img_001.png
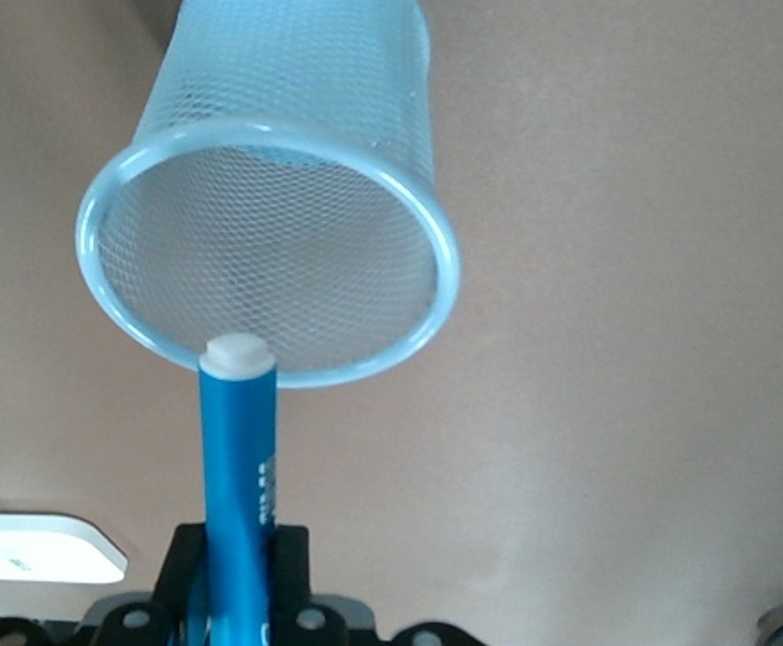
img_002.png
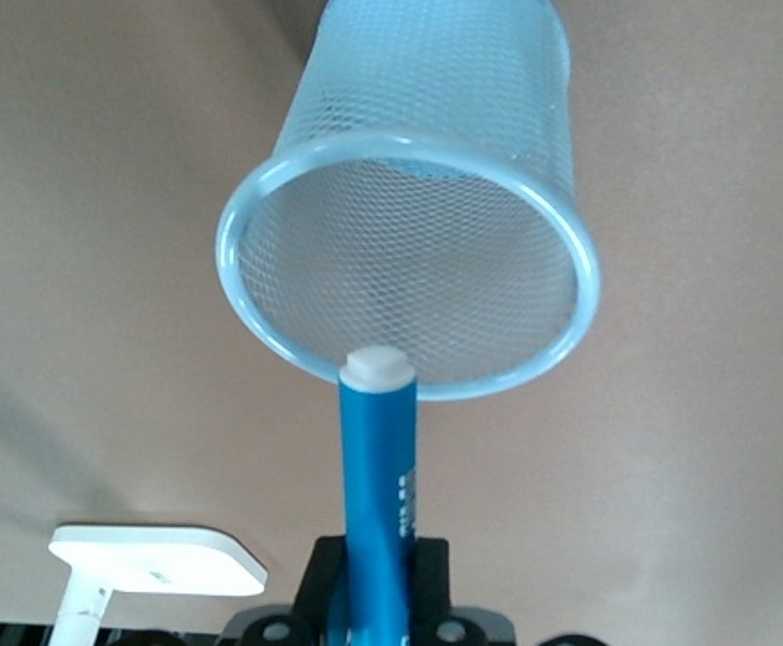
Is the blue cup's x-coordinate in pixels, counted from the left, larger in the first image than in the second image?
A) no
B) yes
A
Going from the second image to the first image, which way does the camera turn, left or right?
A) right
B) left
A
